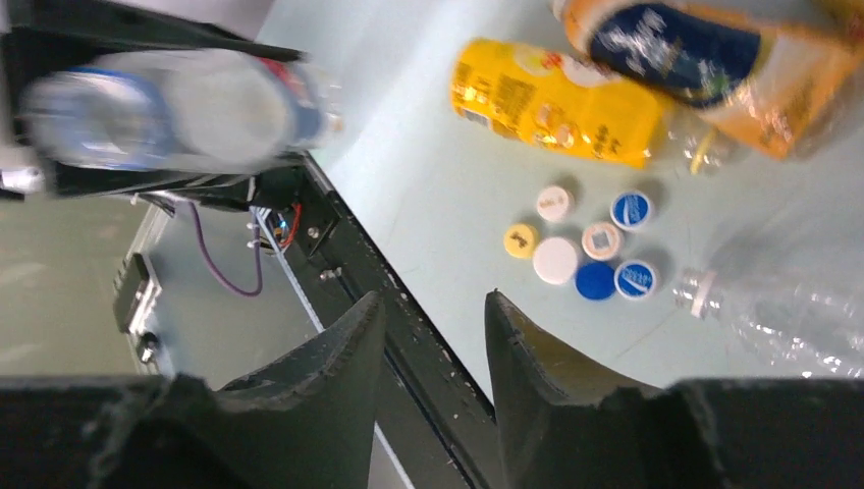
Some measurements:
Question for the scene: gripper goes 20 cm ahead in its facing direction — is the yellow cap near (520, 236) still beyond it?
No
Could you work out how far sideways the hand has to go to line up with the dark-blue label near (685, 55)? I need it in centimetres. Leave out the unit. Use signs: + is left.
-15.8
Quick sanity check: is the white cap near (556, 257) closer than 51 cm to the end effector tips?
Yes
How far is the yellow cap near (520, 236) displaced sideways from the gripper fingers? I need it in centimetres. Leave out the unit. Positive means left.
-7.4
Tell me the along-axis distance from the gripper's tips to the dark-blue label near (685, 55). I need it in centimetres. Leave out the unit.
18.5
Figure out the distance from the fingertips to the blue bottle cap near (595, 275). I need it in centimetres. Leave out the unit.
22.8
